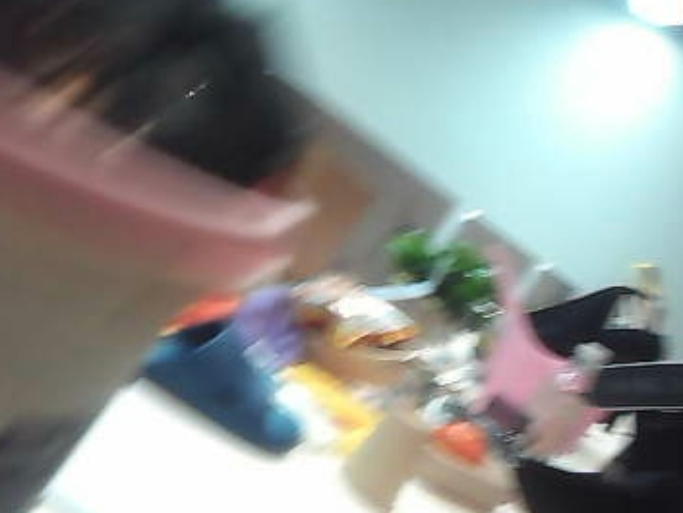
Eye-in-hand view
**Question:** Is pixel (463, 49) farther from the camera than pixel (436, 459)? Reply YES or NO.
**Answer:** YES

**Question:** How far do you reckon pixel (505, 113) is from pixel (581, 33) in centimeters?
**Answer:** around 60cm

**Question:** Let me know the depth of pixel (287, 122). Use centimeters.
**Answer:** around 25cm

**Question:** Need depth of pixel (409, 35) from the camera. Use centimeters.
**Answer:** around 526cm

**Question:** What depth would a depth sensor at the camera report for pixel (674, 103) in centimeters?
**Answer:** around 489cm

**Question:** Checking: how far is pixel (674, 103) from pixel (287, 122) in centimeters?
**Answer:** around 503cm

